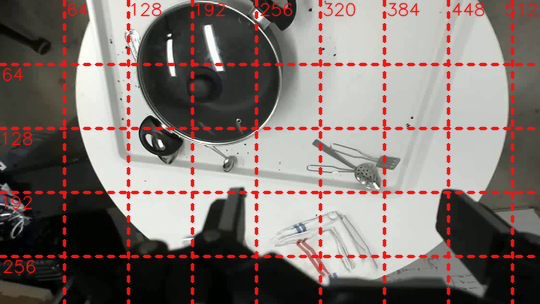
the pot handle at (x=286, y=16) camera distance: 52.9 centimetres.
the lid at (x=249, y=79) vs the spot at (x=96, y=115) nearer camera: The lid at (x=249, y=79).
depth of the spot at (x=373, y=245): 86.6 centimetres.
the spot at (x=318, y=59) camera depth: 66.6 centimetres.
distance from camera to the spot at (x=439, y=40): 61.9 centimetres.
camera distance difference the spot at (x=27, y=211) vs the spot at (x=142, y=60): 74.0 centimetres.
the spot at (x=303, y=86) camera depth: 69.7 centimetres.
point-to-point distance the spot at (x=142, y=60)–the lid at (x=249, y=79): 19.5 centimetres.
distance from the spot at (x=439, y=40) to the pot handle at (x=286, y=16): 28.6 centimetres.
